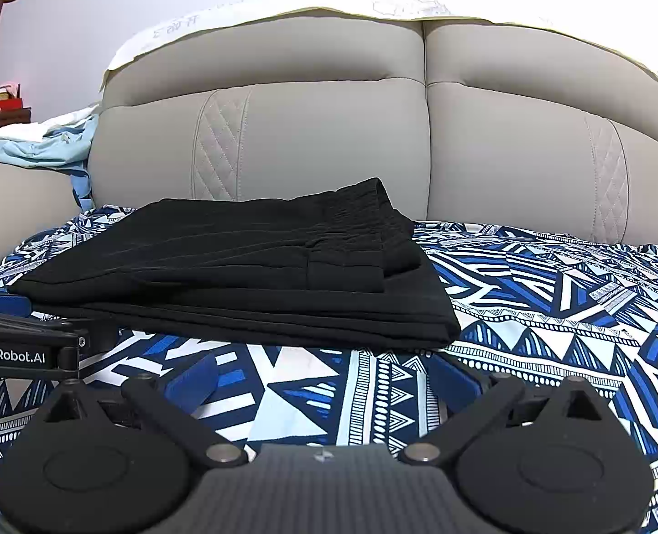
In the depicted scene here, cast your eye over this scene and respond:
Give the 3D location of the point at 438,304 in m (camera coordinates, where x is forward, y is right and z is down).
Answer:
(0.173, 0.058, 0.020)

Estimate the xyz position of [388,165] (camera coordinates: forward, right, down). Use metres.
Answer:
(0.482, 0.087, -0.149)

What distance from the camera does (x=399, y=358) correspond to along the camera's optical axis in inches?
6.35

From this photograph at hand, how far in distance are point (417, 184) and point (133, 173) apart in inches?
19.21

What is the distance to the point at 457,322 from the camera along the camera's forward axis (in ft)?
0.529

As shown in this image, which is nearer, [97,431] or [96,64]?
[97,431]

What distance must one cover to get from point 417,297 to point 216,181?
1.366 feet

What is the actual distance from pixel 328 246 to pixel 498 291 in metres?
0.128

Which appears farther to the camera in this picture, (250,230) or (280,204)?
(280,204)

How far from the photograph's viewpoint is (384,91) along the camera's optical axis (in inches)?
19.22

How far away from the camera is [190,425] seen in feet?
0.210

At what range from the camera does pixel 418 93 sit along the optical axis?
0.495 m

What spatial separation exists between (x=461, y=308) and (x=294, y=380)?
0.382 ft

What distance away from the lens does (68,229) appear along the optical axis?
452 mm

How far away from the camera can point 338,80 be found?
0.506 meters

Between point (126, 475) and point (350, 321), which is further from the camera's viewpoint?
point (350, 321)

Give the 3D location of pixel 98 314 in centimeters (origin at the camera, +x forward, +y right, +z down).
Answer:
(17.8, -14.5, 2.9)

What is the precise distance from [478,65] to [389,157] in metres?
0.244

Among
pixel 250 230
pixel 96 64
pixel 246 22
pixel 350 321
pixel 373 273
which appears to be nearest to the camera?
pixel 350 321

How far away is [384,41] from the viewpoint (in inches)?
19.00

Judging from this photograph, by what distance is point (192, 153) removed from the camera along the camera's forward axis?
49.9 centimetres

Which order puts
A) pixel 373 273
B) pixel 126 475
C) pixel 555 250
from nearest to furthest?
1. pixel 126 475
2. pixel 373 273
3. pixel 555 250

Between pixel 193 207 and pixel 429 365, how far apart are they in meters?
0.296
